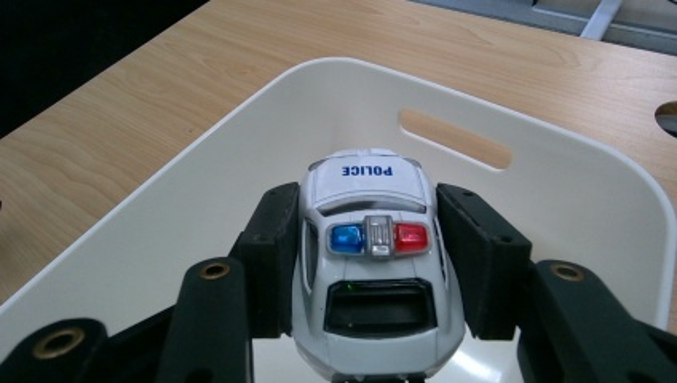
Prompt: Let me check the distance from the toy police car at pixel column 371, row 256 to pixel column 524, row 101. I need it in cm. No need to be exact. Just the number.
Response: 29

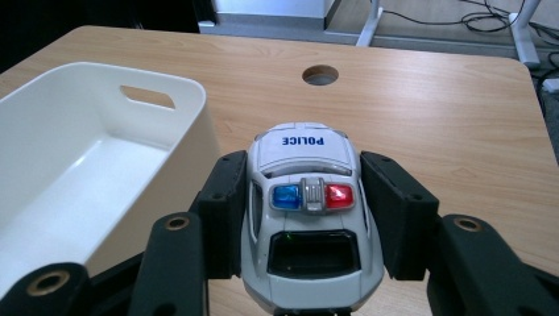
Prompt: Let me check the distance from pixel column 37, row 208 to pixel column 54, row 57. I need it in cm. No need to be exact. Just the number.
Response: 37

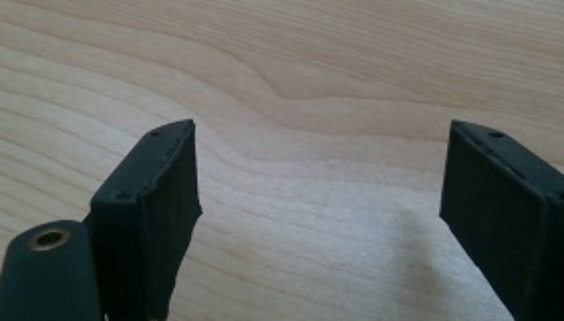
Prompt: Let me check the distance from the table at pixel column 160, row 7 to pixel column 184, row 162. I need it in cm. No need to be exact. Just the number.
Response: 11

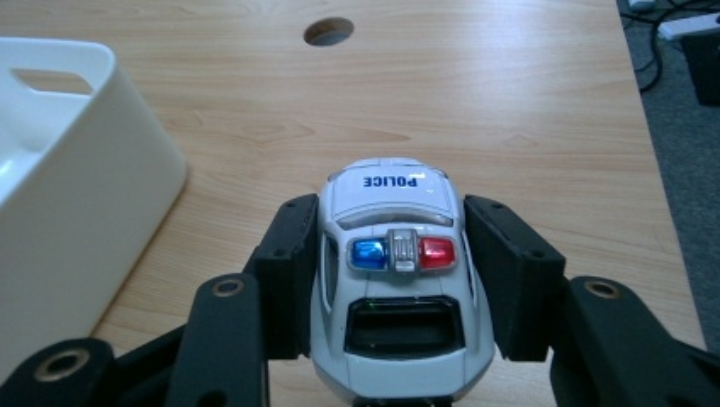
Prompt: Let me check the distance from pixel column 622, row 277 to the white toy police car at pixel column 394, row 280. I need it in cm. No need to be exact. Just the number.
Response: 17

